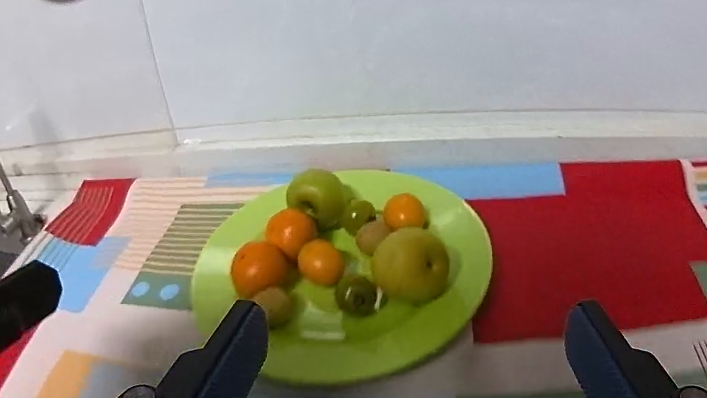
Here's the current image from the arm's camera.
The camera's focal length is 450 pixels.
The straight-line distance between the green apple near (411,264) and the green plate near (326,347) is 2.9 inches.
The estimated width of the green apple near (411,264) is 1.9 inches.
